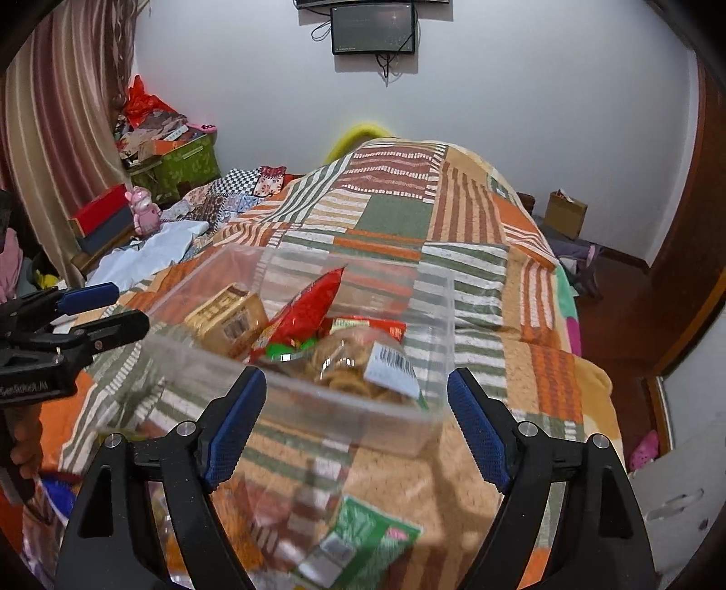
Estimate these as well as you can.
Q: What distance is the green packet at pixel (363,540) from the camera at? I need it in cm. Return JSON.
A: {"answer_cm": 12.8}
Q: I'm checking: the striped patchwork blanket at pixel (394,218) further than 18cm from the camera? Return JSON.
A: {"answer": true}
Q: Estimate depth: the pink toy at pixel (143,210). I need it in cm. Return JSON.
A: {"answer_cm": 80.5}
Q: Camera-wise, the spot at (514,188) or the spot at (572,410), which is closer? Return JSON.
A: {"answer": "spot at (572,410)"}
